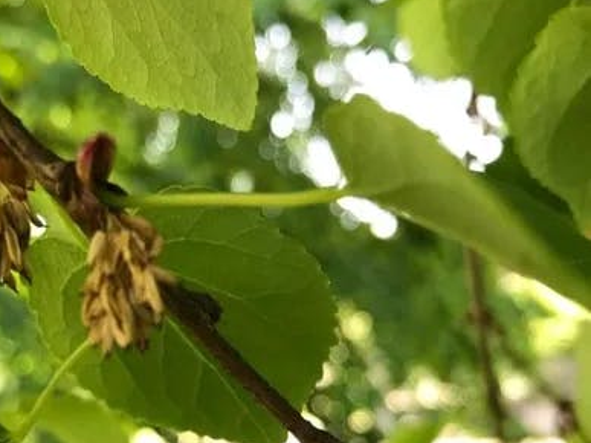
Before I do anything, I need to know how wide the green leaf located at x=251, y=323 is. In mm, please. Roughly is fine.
42 mm.
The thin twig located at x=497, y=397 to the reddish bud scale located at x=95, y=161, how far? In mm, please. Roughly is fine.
254 mm.
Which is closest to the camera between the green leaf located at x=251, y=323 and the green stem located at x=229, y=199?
The green stem.
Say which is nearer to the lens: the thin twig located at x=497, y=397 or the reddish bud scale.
The reddish bud scale.
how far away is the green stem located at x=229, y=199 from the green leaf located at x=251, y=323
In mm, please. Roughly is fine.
49 mm.
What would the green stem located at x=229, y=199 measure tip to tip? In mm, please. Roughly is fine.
30 mm.
